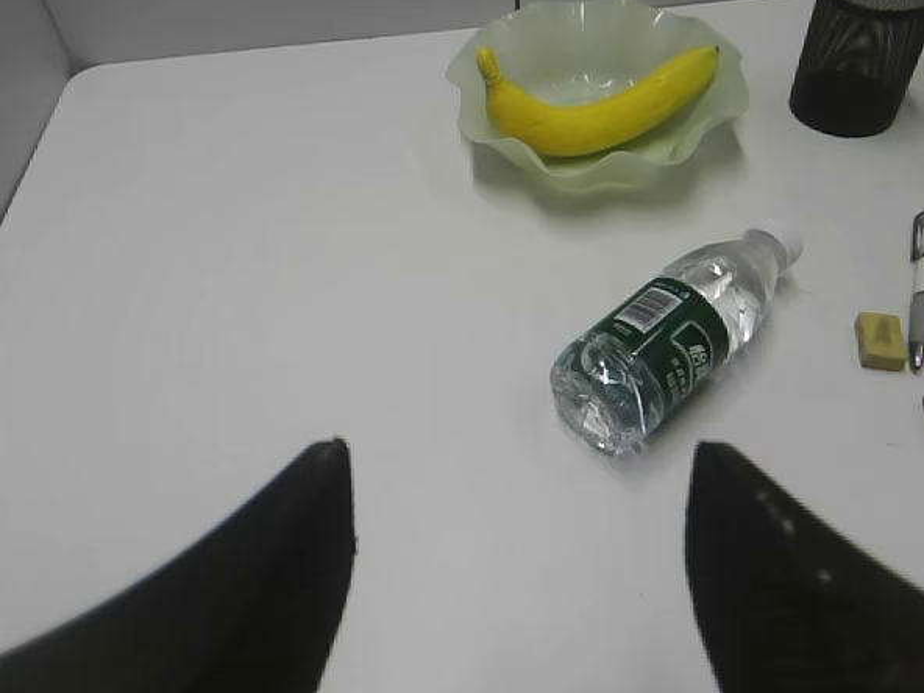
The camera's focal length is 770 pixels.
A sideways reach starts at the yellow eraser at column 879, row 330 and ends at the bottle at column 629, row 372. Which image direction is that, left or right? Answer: left
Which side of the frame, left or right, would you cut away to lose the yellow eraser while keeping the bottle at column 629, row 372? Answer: right
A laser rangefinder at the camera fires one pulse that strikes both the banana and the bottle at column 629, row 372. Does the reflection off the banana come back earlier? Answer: no
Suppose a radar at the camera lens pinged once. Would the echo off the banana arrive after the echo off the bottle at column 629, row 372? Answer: yes
